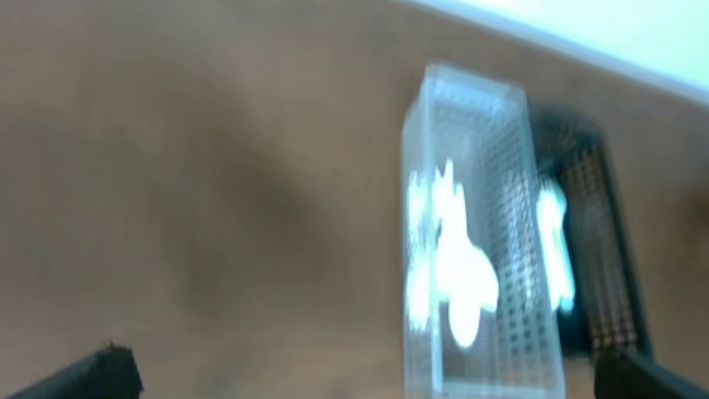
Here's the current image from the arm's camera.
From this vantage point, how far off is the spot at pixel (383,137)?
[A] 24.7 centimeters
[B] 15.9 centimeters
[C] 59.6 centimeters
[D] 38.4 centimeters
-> C
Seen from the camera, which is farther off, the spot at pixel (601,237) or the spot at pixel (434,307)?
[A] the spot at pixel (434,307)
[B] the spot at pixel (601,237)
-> B
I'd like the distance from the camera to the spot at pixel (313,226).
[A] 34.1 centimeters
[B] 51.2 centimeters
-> B
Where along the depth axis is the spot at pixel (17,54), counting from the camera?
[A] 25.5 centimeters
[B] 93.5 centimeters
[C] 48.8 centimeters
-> C
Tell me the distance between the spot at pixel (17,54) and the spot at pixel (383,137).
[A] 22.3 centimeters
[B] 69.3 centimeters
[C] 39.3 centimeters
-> C
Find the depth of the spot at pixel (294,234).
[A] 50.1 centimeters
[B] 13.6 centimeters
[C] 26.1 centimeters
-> A
